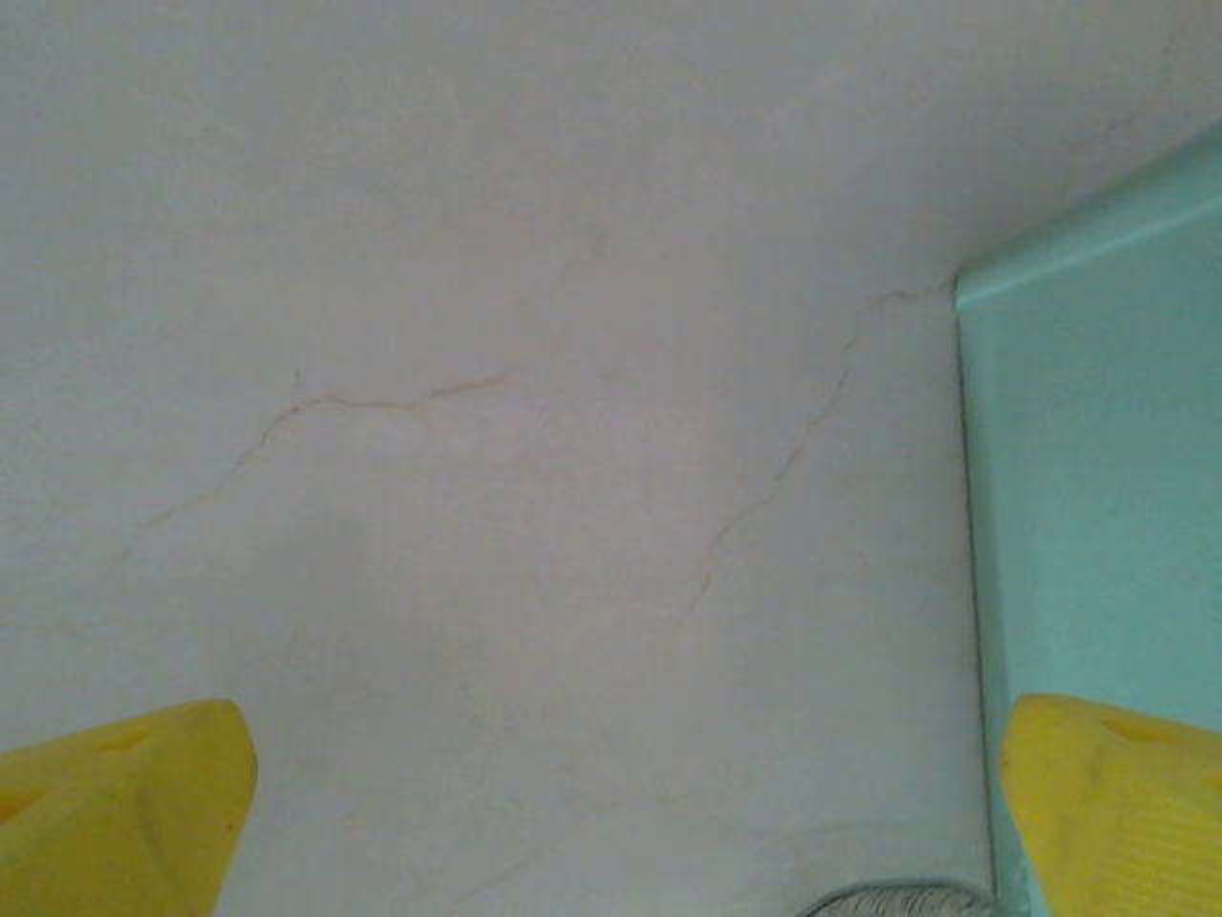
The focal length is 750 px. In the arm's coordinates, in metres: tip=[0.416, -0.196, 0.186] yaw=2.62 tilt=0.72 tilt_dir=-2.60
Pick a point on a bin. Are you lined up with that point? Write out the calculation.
Bin: at (1089, 480)
Where the gripper would land if lowered vertically: (428, 642)
Gap right in the image ≈ 0.228 m
Gap up in the image ≈ 0.053 m
Image right, in the arm's axes = (cos(yaw), sin(yaw)) = (cos(2.62), sin(2.62)) = (-0.867, 0.498)
Image up, in the arm's axes = (-sin(yaw), cos(yaw)) = (-0.498, -0.867)
Move = gap right × image right + gap up × image up = 0.228 × (-0.867, 0.498) + 0.053 × (-0.498, -0.867) = (-0.224, 0.068) m
Target = tip + move = (0.416, -0.196) + (-0.224, 0.068) = (0.192, -0.128) m
Distance to move = √((-0.224)² + 0.068²) = 0.234 m
Lined up (within 0.02 m)? 0.234 ≥ 0.02, so no
